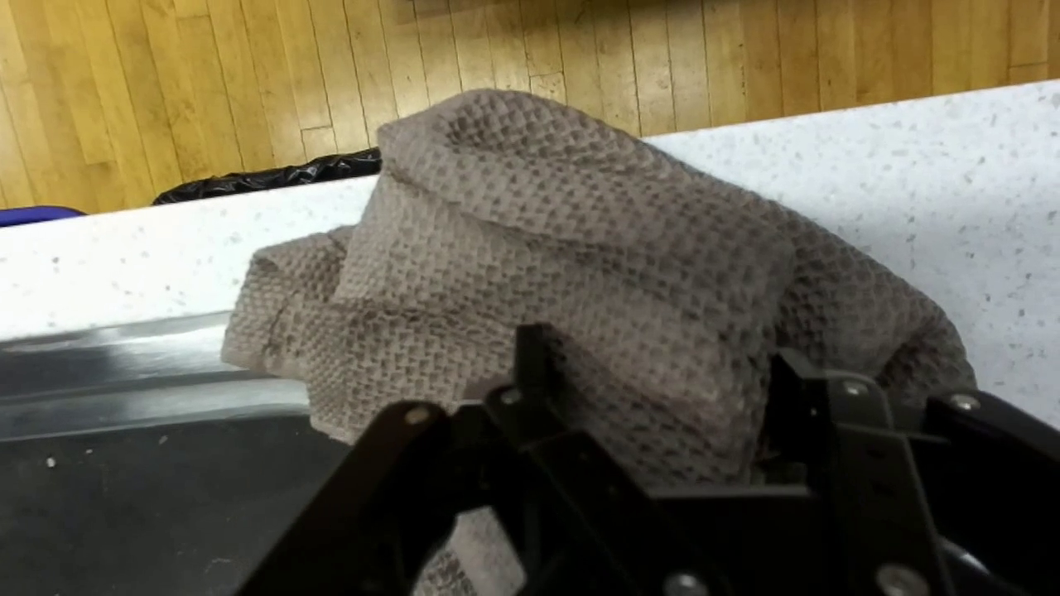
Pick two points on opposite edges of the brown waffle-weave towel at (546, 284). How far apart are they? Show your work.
Real span ~ 19.3 cm
Edge pixels: (285, 244), (964, 349)
Span in pixels = sqrt((964 - 285)**2 + (349 - 244)**2) = 687 px
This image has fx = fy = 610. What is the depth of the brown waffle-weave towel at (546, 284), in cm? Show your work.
Distance from the camera = focal length * real span / span in pixels = 610 * 19.3 / 687 = 17.1 cm
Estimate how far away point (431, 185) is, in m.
0.160
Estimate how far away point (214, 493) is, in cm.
23.1
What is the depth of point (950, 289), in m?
0.191
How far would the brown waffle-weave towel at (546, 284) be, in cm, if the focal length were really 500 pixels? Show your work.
Distance from the camera = focal length * real span / span in pixels = 500 * 19.3 / 687 = 14.0 cm
